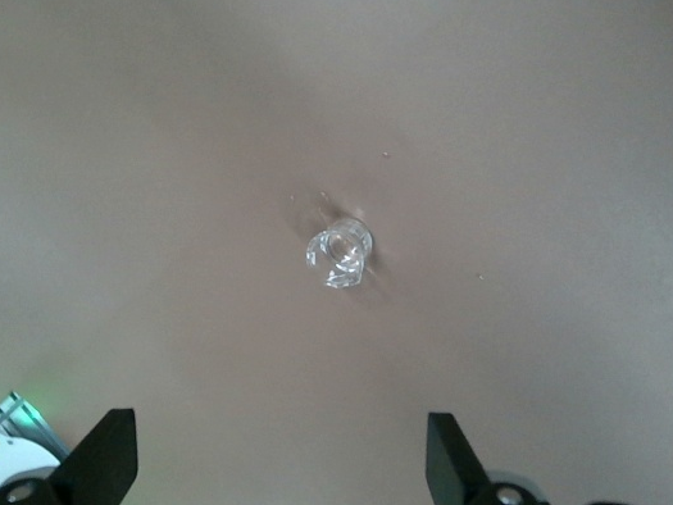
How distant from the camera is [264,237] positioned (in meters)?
0.481

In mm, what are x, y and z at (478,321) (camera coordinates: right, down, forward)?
(128, 62, 453)

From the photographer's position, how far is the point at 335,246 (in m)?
0.459

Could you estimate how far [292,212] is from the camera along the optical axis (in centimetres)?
46.7

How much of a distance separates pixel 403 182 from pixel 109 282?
34.2cm

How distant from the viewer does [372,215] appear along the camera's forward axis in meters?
0.450

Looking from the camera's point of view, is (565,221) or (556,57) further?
(565,221)

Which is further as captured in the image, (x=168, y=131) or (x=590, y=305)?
(x=168, y=131)

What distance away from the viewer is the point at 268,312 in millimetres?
504

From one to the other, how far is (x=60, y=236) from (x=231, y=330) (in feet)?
0.731

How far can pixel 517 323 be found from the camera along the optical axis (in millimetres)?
445

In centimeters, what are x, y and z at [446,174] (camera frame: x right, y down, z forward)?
(9.3, -6.6, 42.3)

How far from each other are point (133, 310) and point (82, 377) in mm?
130

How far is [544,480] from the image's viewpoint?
48.1 cm

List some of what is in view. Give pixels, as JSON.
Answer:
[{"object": "glass", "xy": [337, 250]}]

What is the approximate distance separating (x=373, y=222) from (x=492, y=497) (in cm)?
35.4

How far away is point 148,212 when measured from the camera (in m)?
0.505

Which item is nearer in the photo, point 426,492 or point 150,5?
point 150,5
